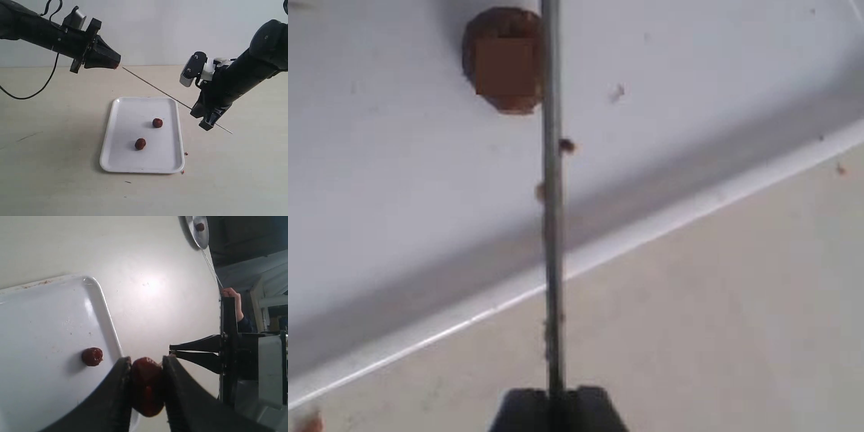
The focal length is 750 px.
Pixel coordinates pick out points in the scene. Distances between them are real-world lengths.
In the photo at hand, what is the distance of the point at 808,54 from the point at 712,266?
0.231ft

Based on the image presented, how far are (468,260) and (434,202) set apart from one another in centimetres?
1.9

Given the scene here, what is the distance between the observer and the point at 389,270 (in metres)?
0.20

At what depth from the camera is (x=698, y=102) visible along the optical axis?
0.22m

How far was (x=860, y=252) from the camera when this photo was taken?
22.3cm

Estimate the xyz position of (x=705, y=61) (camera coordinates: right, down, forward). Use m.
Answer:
(0.038, -0.045, 0.224)

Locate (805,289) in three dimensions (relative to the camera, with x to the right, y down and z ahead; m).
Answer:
(0.065, 0.021, 0.218)

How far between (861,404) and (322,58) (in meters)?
0.18

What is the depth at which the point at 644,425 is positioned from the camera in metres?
0.20

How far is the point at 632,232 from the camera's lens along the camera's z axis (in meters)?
0.21

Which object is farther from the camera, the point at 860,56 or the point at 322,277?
the point at 860,56

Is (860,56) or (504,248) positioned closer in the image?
(504,248)

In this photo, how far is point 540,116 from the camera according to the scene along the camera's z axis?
0.21 m

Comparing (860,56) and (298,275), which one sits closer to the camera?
(298,275)

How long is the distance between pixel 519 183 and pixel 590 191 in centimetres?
2.0

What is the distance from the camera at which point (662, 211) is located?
8.21 inches

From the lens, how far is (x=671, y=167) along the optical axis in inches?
8.52

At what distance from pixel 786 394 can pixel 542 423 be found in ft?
0.43

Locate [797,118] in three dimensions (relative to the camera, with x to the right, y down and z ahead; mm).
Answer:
(64, -28, 224)

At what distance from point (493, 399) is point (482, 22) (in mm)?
100

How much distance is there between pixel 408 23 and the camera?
212mm
